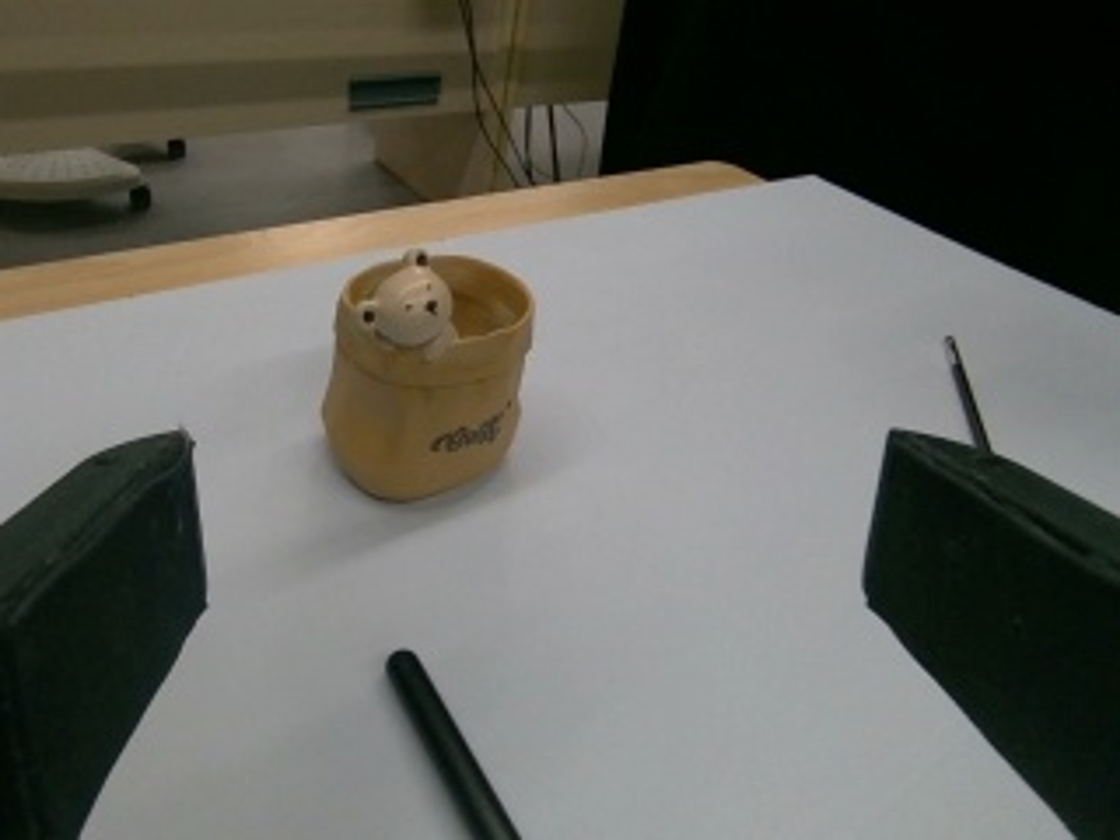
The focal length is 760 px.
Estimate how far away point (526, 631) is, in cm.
27.5
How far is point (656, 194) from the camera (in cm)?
66.8
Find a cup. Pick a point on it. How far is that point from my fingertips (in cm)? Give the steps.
Where the fingertips would meet: pixel (520, 469), depth ≈ 11.4 cm
Cup: pixel (428, 400), depth ≈ 28.7 cm
Ahead = object depth - fingertip depth = 28.7 - 11.4 = 17.3 cm
Right of the fingertips ≈ -2.0 cm
Down from the fingertips ≈ -1.5 cm
Distance = √(ahead² + right² + down²) = √(17.3² + (-2.0)² + (-1.5)²) = 17.5 cm
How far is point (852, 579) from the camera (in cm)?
31.0
